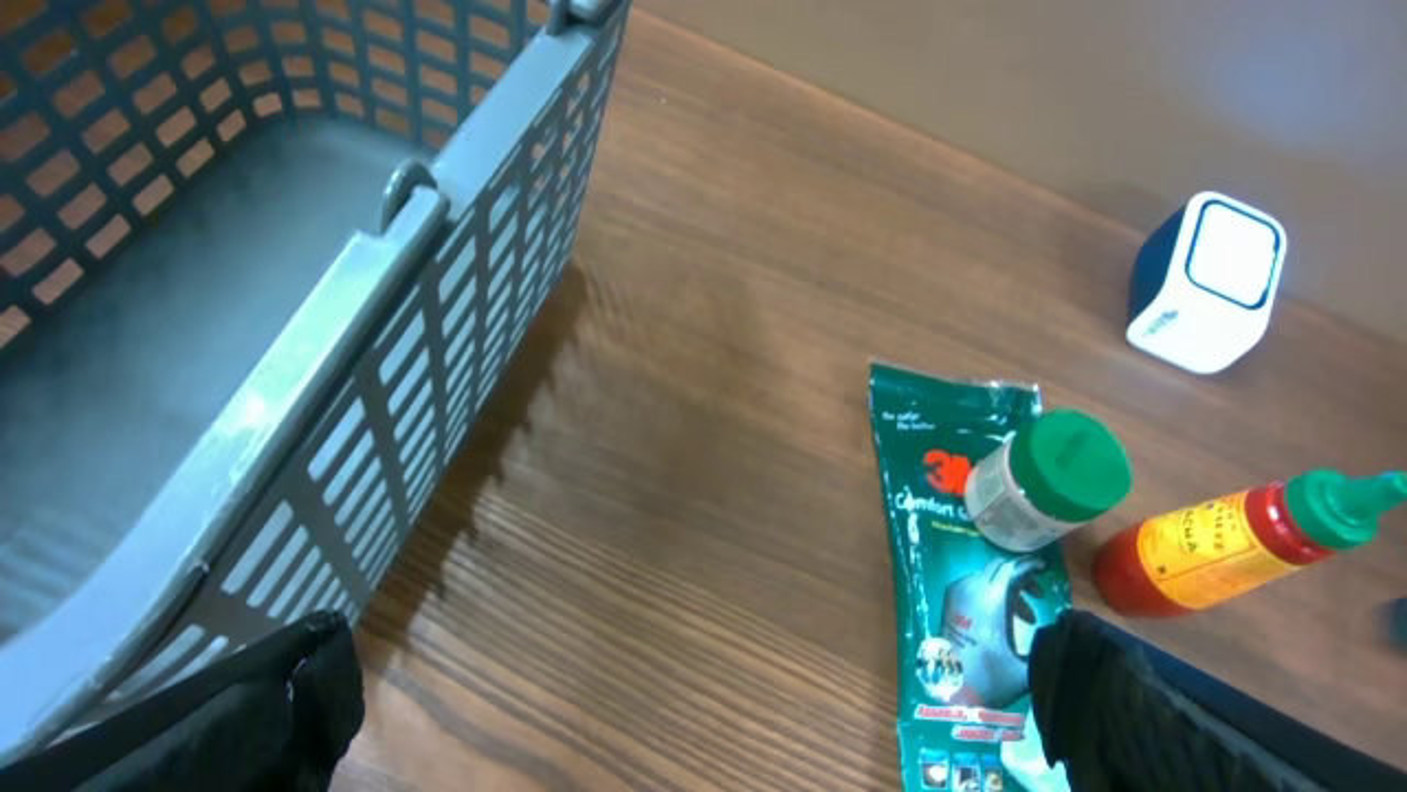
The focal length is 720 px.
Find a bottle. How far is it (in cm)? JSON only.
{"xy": [1199, 553], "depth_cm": 41.3}
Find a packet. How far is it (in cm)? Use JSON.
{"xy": [979, 595], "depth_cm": 44.8}
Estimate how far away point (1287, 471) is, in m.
0.578
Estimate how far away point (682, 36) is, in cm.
68.9
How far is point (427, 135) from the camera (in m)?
0.505
